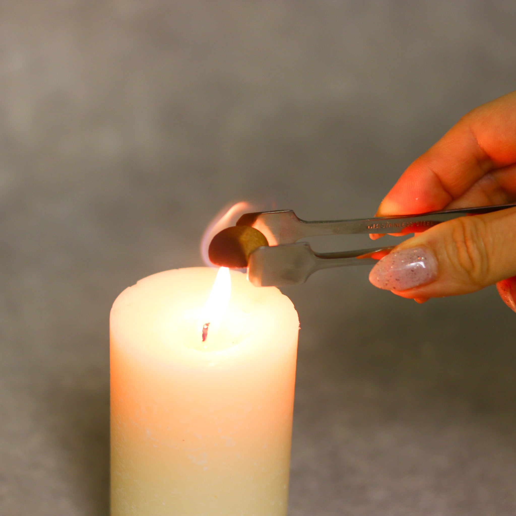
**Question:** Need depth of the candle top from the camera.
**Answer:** About 32.6cm

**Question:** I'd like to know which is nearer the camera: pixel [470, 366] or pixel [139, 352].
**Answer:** Pixel [139, 352]

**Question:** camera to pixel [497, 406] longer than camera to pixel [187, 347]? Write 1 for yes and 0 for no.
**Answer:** 1

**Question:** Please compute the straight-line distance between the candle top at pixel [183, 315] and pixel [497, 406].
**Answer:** About 15.3cm

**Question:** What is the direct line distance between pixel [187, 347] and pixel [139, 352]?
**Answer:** About 1.5cm

